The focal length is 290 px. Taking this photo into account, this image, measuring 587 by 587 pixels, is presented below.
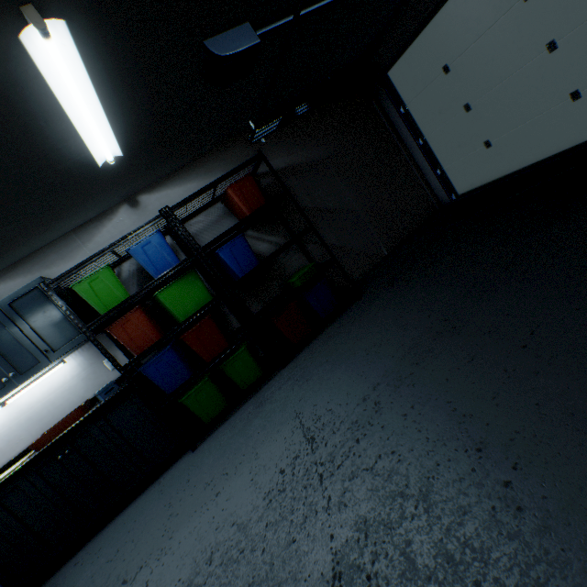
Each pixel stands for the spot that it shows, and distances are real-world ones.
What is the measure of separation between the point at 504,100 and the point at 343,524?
434 centimetres

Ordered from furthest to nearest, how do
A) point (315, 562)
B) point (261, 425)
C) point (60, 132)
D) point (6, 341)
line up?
point (6, 341), point (261, 425), point (60, 132), point (315, 562)

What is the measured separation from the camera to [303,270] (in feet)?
11.4

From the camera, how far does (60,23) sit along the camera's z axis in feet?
4.17

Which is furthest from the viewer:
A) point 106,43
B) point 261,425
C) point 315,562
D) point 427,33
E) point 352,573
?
point 427,33

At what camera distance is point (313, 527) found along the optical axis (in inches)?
51.1

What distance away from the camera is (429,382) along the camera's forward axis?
159cm

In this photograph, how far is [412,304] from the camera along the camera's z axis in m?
2.51

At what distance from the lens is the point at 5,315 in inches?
102

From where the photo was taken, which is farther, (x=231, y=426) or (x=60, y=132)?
(x=231, y=426)

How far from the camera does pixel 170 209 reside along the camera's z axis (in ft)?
9.26

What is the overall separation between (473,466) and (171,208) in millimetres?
2930

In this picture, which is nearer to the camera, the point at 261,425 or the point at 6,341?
the point at 261,425

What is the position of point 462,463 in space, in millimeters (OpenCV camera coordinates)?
(649, 652, 1125)

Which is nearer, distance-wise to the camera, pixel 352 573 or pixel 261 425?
pixel 352 573

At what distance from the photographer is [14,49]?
1316 millimetres

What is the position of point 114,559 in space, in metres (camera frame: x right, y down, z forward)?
(-1.27, 1.89, 2.08)

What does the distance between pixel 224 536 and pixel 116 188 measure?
305cm

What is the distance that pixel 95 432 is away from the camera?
8.44ft

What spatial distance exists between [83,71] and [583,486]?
8.81 ft

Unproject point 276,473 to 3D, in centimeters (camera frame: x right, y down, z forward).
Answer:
(-10, 108, 176)

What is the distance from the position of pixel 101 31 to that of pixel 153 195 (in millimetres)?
1959

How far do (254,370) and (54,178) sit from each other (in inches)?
91.8
